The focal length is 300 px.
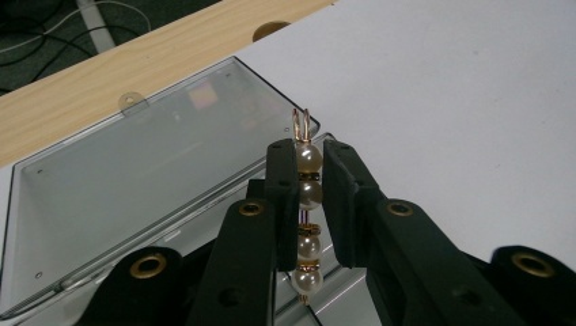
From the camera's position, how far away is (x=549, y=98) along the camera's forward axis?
233 millimetres

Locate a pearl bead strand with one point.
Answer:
[307,204]

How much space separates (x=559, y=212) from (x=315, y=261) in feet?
0.602

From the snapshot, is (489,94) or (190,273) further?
(489,94)

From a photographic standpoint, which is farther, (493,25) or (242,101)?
(493,25)

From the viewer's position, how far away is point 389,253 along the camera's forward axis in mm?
66

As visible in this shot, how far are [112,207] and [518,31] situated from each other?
36.5cm

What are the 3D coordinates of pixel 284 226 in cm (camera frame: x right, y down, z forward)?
(-0.1, 1.8, 8.4)

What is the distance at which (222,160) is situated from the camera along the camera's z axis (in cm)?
20.5

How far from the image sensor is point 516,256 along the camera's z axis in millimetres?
62

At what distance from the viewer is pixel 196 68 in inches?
9.83

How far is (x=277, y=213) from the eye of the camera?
82 millimetres

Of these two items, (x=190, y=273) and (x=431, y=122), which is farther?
(x=431, y=122)

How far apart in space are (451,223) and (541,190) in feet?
0.230

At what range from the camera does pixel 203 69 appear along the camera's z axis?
23.6cm

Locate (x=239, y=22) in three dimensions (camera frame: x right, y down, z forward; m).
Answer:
(-0.045, -0.132, 0.275)

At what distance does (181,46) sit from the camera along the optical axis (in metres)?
0.262

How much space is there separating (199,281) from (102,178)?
16.9 centimetres
